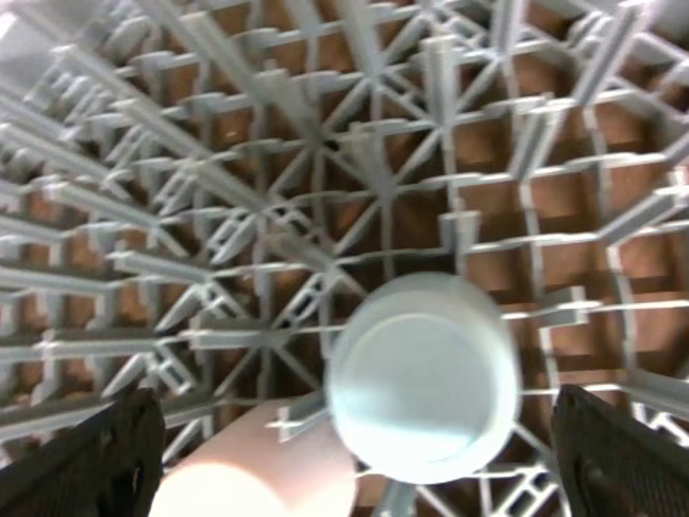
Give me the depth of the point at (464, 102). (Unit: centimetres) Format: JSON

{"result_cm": 25.9}

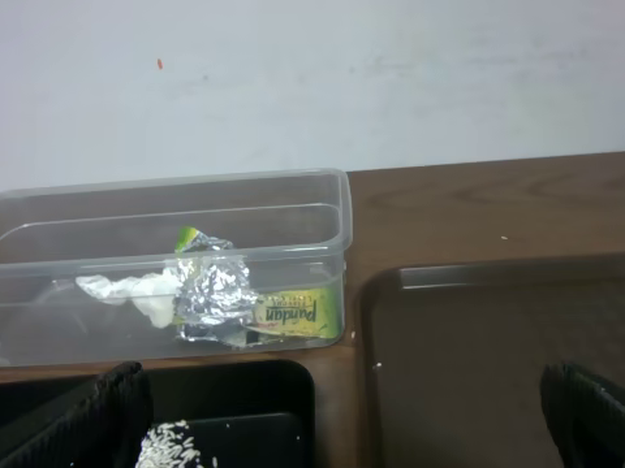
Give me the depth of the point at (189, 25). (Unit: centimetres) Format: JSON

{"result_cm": 54.1}

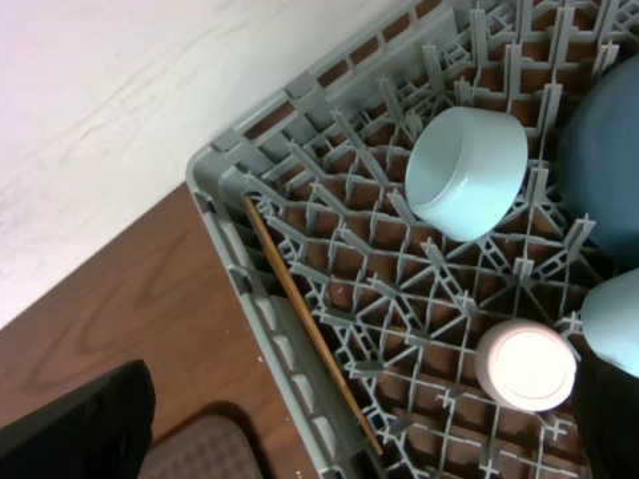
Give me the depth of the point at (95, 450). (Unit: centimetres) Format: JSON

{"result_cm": 8.1}

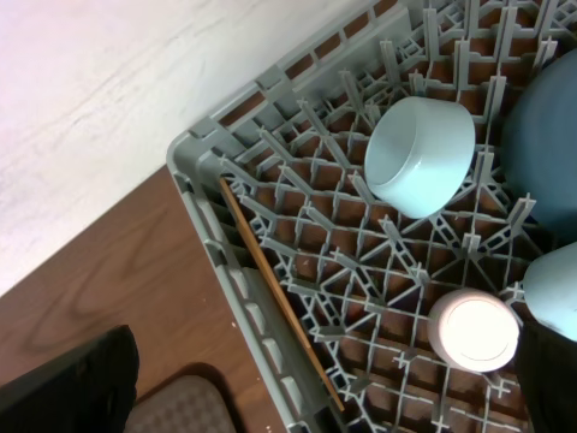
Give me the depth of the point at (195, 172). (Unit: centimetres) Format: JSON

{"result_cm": 48.0}

